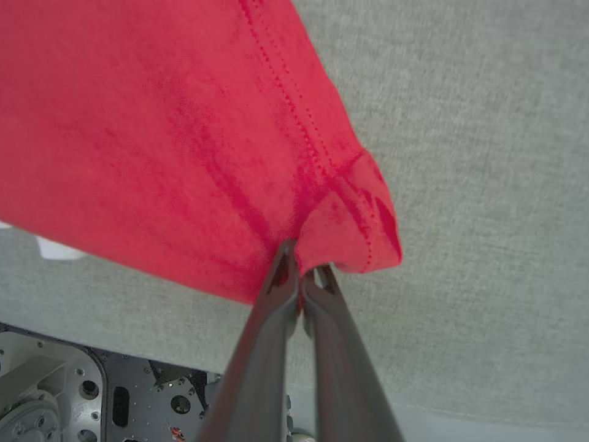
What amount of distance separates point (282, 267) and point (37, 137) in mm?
109

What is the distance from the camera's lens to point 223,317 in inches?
5.25

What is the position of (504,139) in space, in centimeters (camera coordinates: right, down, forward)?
(7.6, -3.0, 11.0)

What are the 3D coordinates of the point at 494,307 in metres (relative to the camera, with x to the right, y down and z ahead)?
(0.082, 0.035, 0.124)

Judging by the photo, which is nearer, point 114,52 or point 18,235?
point 114,52

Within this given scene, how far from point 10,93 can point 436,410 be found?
0.222 meters

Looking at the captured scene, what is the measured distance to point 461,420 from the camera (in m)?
0.139

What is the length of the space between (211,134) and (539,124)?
0.118 meters

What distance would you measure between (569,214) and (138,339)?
0.623ft

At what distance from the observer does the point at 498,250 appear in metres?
0.119

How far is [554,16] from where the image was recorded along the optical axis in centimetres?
10.0

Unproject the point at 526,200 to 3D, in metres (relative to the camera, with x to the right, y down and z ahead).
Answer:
(0.087, -0.008, 0.114)

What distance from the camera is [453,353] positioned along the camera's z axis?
13.0 centimetres

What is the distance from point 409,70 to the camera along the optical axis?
0.106 meters

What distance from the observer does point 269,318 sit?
2.80 inches

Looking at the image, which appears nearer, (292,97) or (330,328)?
(330,328)

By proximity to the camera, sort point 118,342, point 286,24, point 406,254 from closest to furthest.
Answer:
point 286,24 → point 406,254 → point 118,342

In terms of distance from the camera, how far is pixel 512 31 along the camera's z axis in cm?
10.2

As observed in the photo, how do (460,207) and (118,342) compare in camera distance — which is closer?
(460,207)

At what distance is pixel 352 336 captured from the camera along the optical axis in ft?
0.220

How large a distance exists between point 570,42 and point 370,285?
4.46 inches

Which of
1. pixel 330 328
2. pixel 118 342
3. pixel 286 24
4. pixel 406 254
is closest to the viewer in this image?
pixel 330 328
